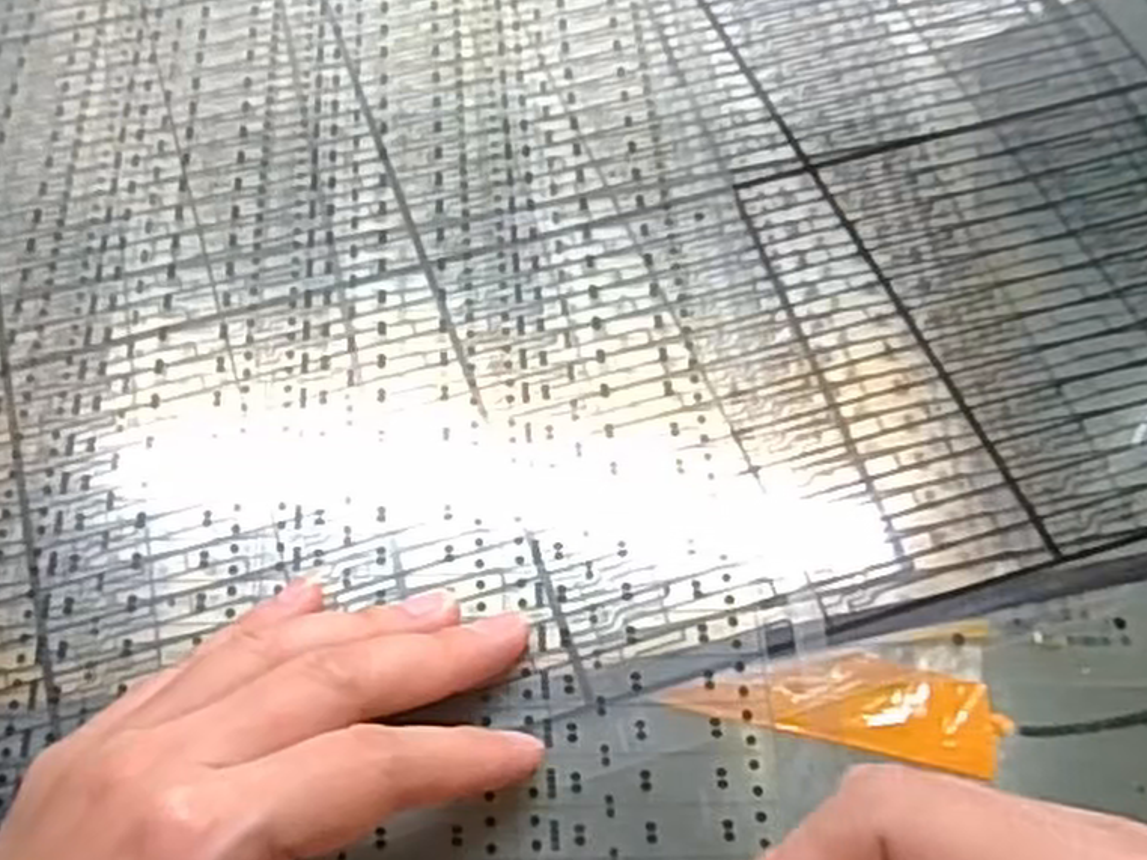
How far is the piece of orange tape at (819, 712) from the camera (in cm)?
26.8
